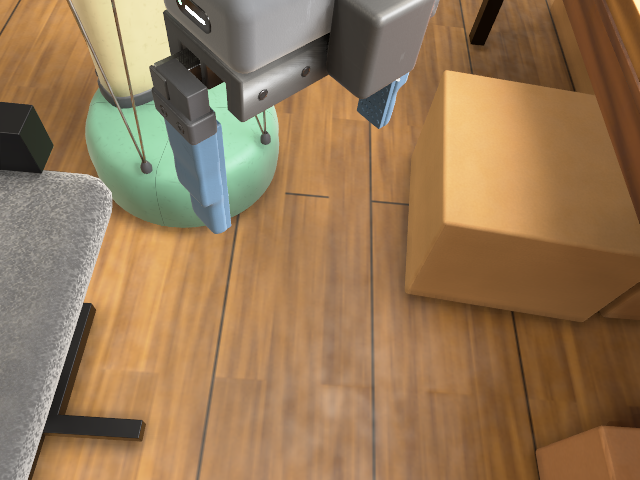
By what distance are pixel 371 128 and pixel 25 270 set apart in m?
1.224

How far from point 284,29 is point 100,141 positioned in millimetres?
1269

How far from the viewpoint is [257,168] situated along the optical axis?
136.7cm

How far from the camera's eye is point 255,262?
1.395 meters

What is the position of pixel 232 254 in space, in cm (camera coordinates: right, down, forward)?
(-24.2, 4.0, 140.1)

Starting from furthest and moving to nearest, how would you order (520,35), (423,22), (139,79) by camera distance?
1. (520,35)
2. (139,79)
3. (423,22)

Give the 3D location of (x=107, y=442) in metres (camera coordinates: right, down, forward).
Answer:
(-0.472, 0.450, 1.125)

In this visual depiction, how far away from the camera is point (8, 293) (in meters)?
0.690

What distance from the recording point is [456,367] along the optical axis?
50.92 inches

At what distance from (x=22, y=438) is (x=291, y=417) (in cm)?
66.8

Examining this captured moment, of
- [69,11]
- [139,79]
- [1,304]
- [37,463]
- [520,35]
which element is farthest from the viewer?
[520,35]

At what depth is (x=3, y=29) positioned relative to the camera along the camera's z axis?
1.780 metres

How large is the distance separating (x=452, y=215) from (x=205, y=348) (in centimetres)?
67.5

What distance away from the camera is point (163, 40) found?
1.269 metres

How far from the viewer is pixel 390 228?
1.497 meters

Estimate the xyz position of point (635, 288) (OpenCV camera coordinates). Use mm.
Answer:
(793, 122, 1274)

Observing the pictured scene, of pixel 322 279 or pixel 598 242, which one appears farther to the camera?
pixel 322 279

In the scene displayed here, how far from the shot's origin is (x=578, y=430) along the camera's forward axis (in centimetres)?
123.9

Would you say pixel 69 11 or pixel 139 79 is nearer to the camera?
pixel 139 79

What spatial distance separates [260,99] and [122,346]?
1.194 m

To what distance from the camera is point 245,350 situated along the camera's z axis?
1.264 meters

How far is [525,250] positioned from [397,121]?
0.762 meters
